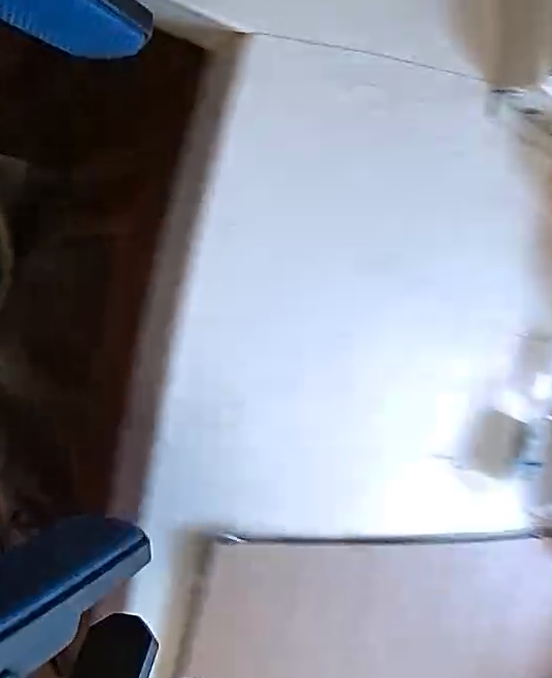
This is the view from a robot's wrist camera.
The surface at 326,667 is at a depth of 13.9 inches.
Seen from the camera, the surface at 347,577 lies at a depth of 13.9 inches.
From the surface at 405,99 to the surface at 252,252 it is 5.3 inches.
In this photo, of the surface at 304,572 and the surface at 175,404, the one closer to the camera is the surface at 175,404.
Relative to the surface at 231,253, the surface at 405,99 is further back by 1.8 inches.
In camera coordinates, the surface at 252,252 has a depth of 11.9 inches.
